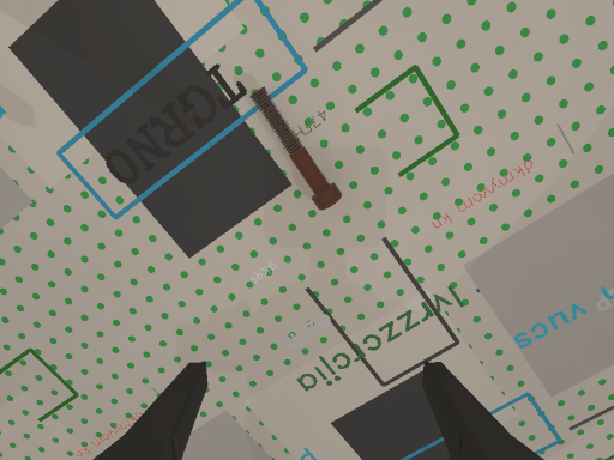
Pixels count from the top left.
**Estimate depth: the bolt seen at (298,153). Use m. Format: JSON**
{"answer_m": 0.182}

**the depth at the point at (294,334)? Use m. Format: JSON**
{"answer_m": 0.220}

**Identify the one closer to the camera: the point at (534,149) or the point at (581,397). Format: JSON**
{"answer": "point at (534,149)"}

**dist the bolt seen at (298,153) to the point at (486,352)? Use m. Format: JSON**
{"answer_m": 0.138}

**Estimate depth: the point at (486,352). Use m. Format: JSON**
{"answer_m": 0.220}

